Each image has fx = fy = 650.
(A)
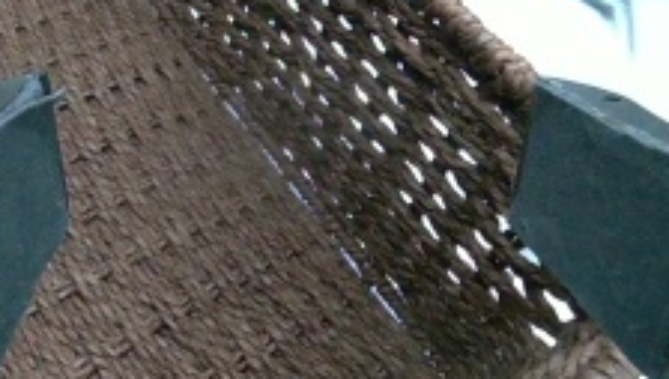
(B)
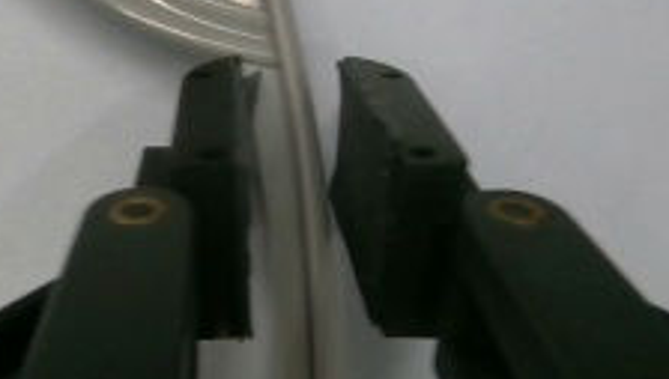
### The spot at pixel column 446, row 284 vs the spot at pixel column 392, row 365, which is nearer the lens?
The nearer one is the spot at pixel column 446, row 284.

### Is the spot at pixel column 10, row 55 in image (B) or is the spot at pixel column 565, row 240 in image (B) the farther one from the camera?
My answer is the spot at pixel column 10, row 55 in image (B).

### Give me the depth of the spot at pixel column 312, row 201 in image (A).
Estimated at 0.254 m.

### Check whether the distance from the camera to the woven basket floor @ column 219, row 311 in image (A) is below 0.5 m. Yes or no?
Yes.

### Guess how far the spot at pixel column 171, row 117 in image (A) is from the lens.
Around 0.264 m.

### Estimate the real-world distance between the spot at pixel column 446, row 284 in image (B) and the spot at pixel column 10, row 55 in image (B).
Just about 0.082 m.

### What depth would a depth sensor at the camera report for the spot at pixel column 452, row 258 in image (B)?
0.076 m or so.

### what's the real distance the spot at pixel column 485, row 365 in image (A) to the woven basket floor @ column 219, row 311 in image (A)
0.089 m or so.

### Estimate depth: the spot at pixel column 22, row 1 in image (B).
About 0.107 m from the camera.

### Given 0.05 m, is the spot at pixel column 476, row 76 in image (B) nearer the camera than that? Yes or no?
No.

